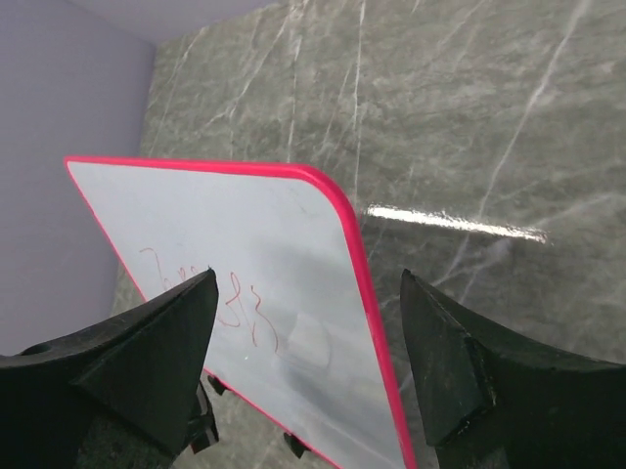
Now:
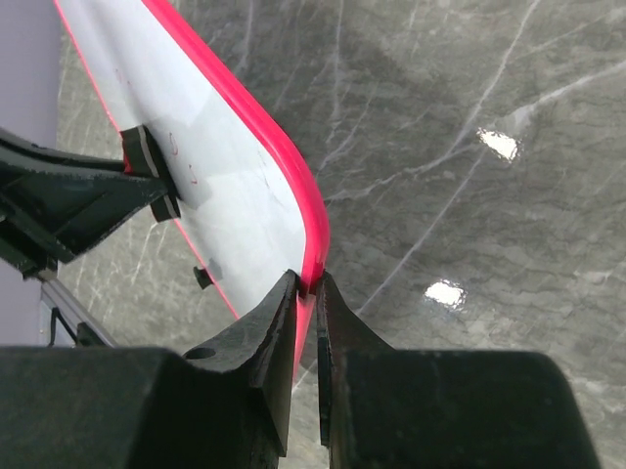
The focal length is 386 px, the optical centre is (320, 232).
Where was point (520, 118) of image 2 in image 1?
[500, 249]
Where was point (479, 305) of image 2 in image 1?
hidden
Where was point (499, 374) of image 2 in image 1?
on the gripper
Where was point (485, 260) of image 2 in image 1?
hidden
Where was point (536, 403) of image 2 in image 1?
on the gripper
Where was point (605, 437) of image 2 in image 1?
out of view
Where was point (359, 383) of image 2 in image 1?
on the gripper
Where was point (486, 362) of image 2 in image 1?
on the gripper
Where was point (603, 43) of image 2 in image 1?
[551, 195]
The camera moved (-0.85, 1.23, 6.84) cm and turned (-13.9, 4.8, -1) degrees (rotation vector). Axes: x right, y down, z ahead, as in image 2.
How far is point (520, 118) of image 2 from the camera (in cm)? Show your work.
Match in image 1: (500, 249)
Lens distortion: small
With the camera's turn undone = (500, 249) rotated by (13.9, -4.8, 1) degrees = (465, 158)
Disparity in x = 465 - 520 = -55 px
Pixels from centre = 465 - 320 = 145 px
Depth = (focal length * move right - pixels from centre * move ahead) / disparity = (386 * (-0.85) - 145 * 6.84) / (-55) = (-328.1 - 991.8) / (-55) = -1319.9 / (-55) = 24.0 cm
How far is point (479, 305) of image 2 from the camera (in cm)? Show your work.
Match in image 1: hidden, so can't triangulate
Depth: about 26.1 cm
